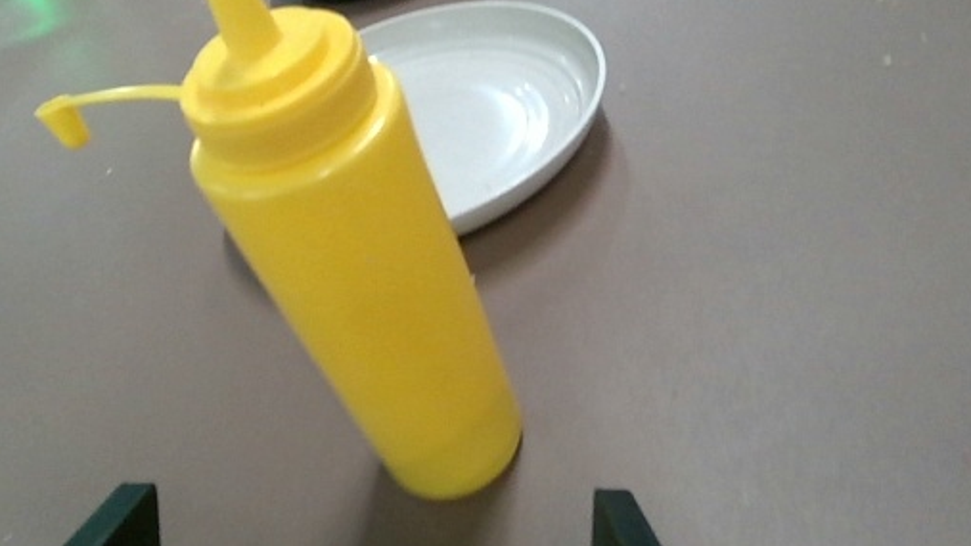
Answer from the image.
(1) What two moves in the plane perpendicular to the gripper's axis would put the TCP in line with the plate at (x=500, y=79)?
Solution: 5.0 cm right; 11.5 cm up.
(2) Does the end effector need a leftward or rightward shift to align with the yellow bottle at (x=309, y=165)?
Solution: Left.
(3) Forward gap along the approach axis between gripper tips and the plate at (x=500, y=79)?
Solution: 24.3 cm.
